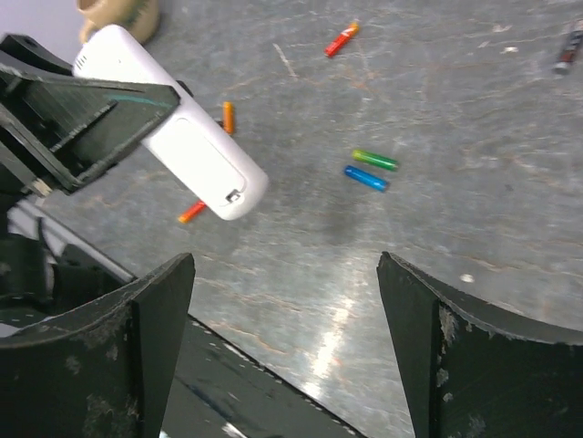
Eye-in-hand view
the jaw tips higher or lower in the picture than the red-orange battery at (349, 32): lower
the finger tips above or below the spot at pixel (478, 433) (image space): above
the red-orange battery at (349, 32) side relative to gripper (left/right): right
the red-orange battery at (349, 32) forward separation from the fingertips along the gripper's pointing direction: 31 centimeters
